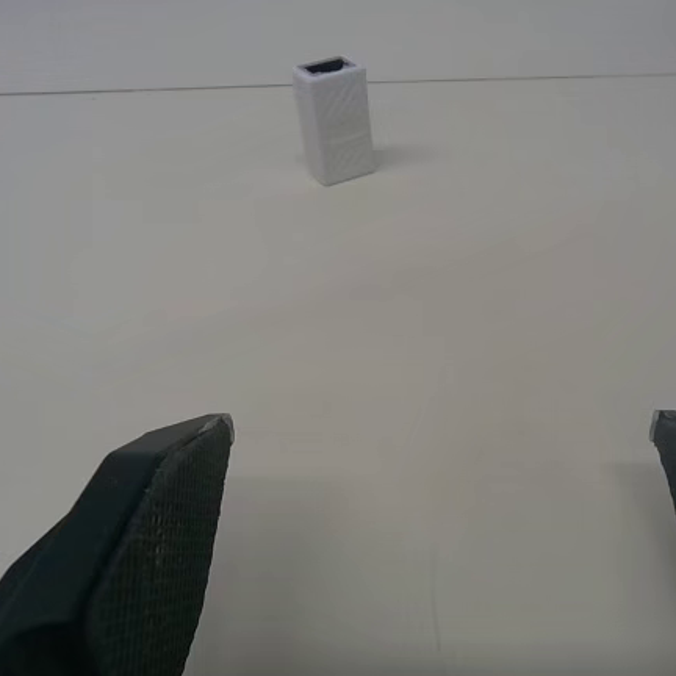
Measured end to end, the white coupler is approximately 4 cm.
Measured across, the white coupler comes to 2 cm.
